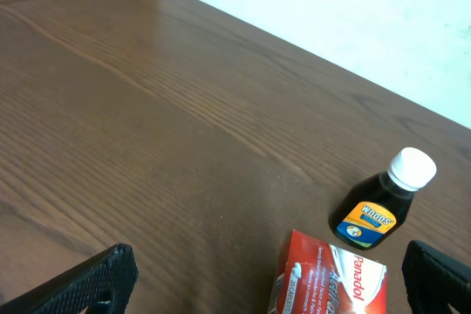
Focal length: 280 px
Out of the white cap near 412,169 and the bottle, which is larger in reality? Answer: bottle
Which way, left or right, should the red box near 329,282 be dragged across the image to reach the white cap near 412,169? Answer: right
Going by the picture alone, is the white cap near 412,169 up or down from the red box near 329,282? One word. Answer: up
